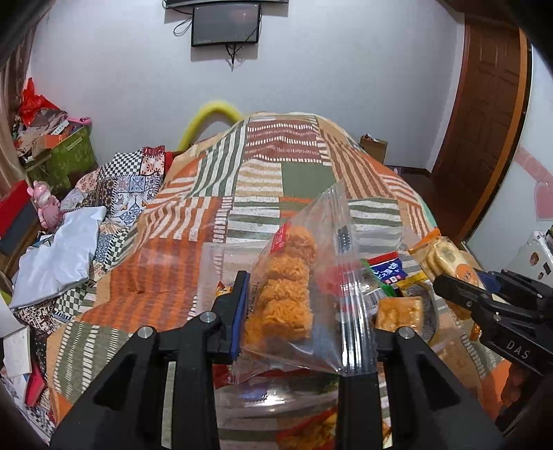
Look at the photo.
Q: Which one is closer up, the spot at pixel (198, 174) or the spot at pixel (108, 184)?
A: the spot at pixel (198, 174)
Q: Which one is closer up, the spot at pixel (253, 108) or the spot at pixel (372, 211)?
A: the spot at pixel (372, 211)
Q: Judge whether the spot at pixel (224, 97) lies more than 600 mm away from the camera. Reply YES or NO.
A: YES
